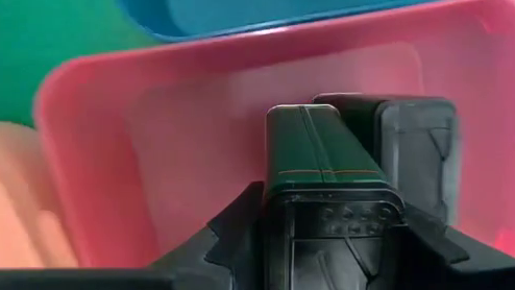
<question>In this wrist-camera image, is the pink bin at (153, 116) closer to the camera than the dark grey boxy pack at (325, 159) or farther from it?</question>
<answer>farther</answer>
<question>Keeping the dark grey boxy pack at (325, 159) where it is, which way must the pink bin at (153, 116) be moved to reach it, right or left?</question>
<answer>right</answer>
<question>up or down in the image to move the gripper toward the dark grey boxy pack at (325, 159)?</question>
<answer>up</answer>
